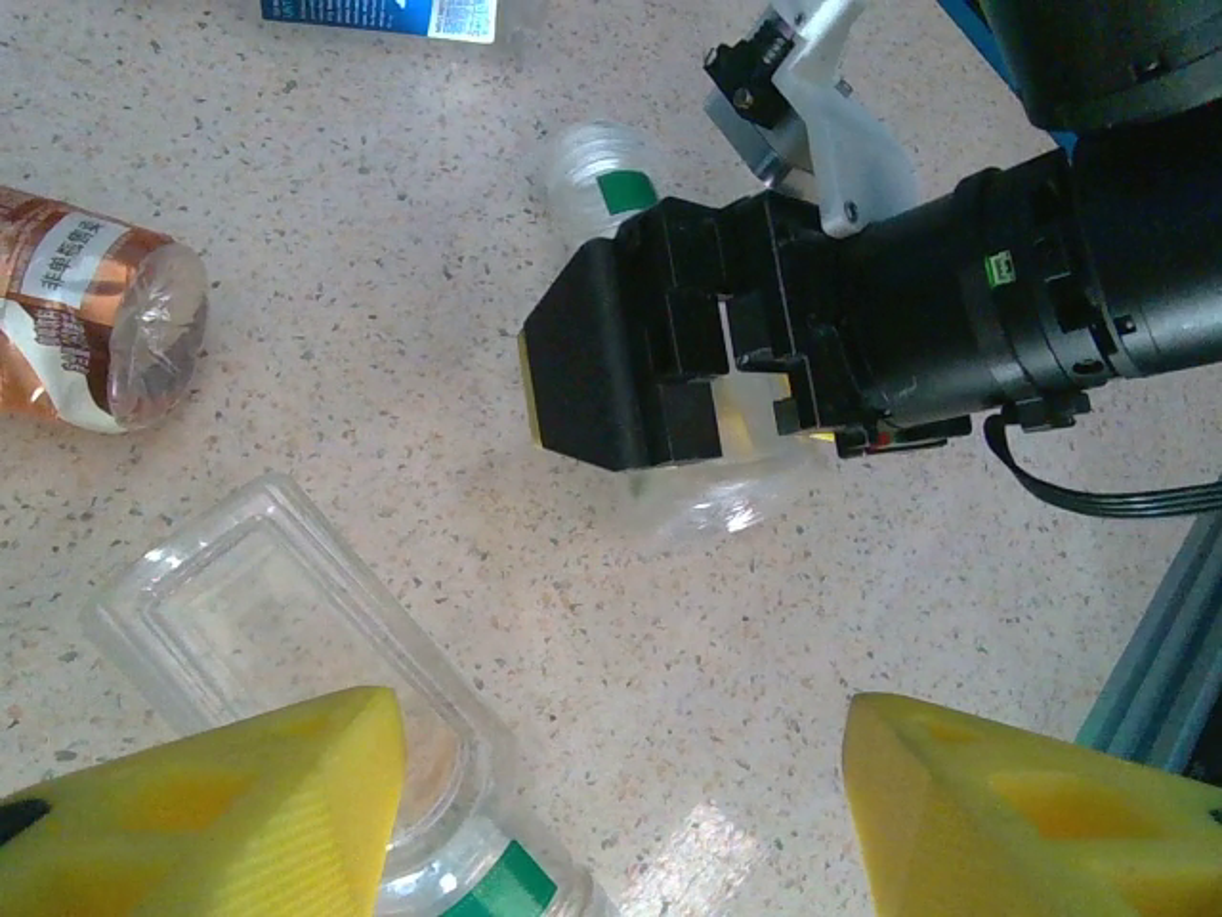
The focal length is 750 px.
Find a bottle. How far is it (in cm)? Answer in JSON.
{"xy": [104, 304], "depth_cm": 18.2}
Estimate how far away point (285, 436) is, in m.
0.248
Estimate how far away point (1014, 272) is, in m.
0.161
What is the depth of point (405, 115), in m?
0.303
